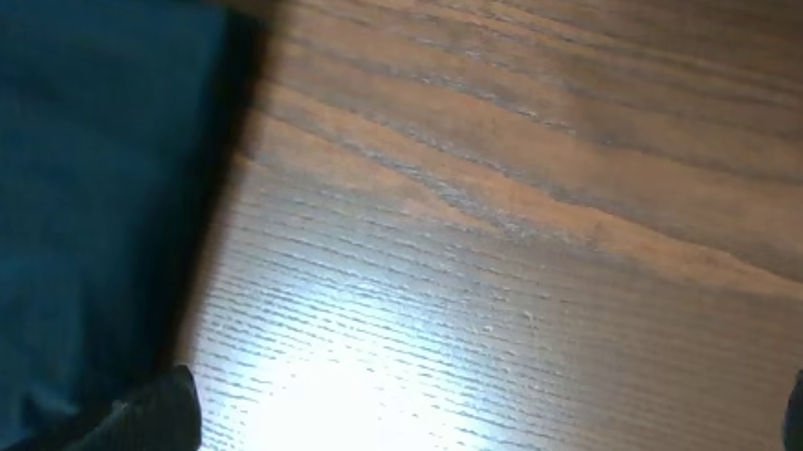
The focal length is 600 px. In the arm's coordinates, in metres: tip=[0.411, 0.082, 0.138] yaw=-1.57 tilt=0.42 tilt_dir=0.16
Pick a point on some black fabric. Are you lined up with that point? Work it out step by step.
Black fabric: at (81, 70)
Going straight down, the gripper lands at: (517, 280)
Error right in the picture ~ -0.177 m
Error up in the picture ~ 0.085 m
Picture right, in the arm's axes = (cos(yaw), sin(yaw)) = (cos(-1.57), sin(-1.57)) = (0.001, -1.000)
Picture up, in the arm's axes = (-sin(yaw), cos(yaw)) = (1.000, 0.001)
Move = error right * picture right + error up * picture up = -0.177 * (0.001, -1.000) + 0.085 * (1.000, 0.001) = (0.085, 0.177) m
Goal = tip + move = (0.411, 0.082) + (0.085, 0.177) = (0.496, 0.259) m
Distance to move = sqrt(0.085**2 + 0.177**2) = 0.196 m
Lined up (within 0.02 m)? 0.196 >= 0.02, so no
